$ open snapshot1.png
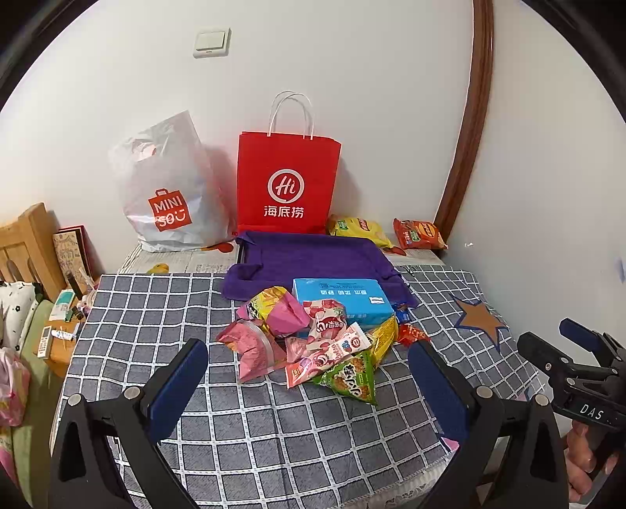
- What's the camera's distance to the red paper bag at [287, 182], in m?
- 0.526 meters or so.
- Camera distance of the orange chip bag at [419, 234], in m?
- Around 0.719 meters.
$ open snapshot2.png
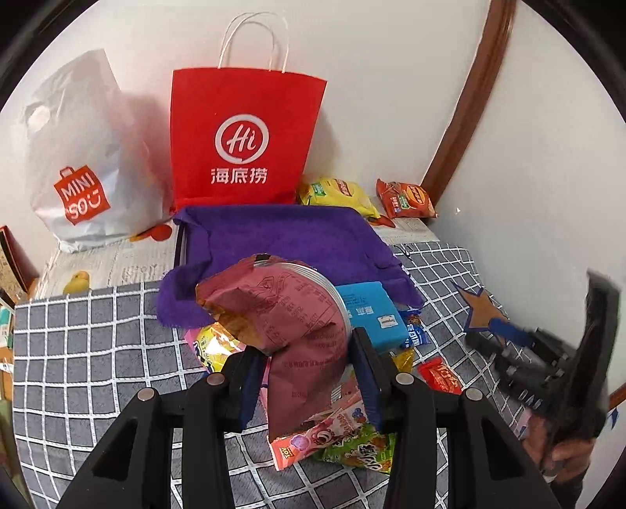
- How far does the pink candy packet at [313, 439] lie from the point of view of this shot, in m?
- Roughly 0.177 meters from the viewpoint.
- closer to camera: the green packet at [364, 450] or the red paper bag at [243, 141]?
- the green packet
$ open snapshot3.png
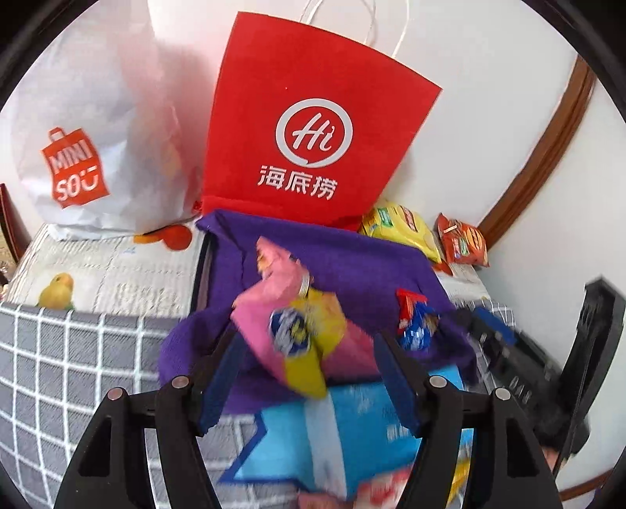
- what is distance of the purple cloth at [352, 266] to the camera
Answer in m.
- 0.334 meters.
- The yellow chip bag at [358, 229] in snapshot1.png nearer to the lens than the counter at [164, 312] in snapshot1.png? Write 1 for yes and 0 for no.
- 0
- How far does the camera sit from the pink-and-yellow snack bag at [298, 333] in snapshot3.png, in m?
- 0.164 meters.
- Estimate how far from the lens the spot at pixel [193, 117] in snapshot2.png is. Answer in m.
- About 0.265 meters from the camera.
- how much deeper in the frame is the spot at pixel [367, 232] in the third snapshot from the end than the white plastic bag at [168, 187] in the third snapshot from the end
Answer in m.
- The spot at pixel [367, 232] in the third snapshot from the end is 0.242 meters farther back.
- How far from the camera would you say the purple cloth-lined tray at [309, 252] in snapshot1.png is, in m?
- 0.587 meters, roughly.
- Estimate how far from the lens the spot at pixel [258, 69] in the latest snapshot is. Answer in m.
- Looks like 0.162 meters.
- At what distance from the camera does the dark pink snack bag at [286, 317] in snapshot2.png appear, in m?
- About 0.090 meters from the camera.
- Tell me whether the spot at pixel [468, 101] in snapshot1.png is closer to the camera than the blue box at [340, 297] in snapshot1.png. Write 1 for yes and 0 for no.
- 0
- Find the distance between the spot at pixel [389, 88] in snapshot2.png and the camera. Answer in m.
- Somewhere near 0.405 meters.
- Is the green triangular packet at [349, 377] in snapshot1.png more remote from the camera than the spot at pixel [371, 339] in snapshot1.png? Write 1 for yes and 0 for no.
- 0
